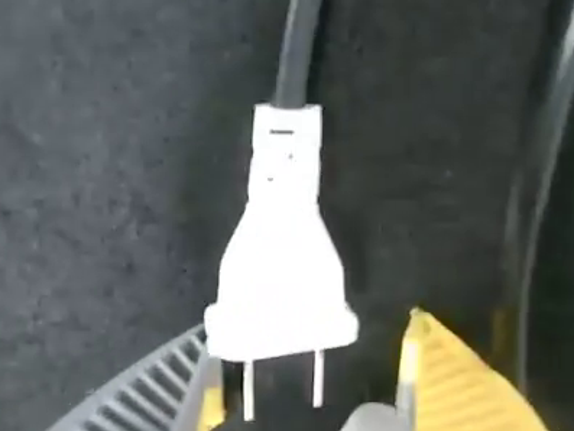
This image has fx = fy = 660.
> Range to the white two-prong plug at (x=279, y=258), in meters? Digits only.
0.096
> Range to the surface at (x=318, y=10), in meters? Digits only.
0.088
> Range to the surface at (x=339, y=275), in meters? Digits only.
0.100
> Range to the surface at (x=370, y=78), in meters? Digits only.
0.093
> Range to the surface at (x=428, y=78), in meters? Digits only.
0.093
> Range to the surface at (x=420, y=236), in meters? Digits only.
0.105
